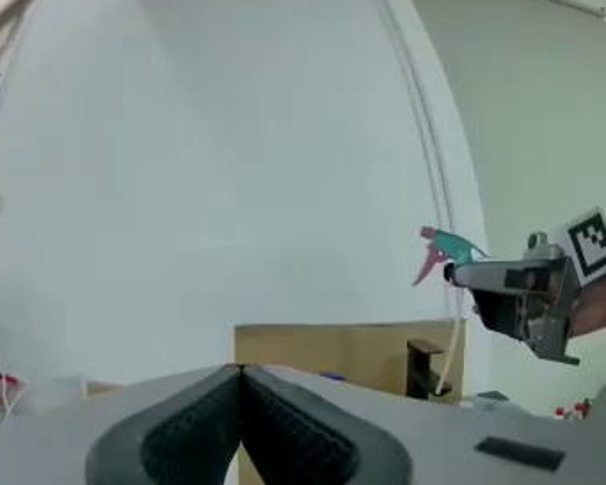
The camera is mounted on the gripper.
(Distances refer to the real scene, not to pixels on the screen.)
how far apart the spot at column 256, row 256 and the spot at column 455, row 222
0.559 metres
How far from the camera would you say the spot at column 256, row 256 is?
0.749 metres
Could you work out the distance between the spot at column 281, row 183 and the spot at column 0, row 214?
1.419 metres
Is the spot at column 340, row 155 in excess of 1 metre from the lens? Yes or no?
No
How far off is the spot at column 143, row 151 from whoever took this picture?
0.795 metres
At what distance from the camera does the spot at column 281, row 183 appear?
0.769 metres
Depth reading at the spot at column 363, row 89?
0.794 metres
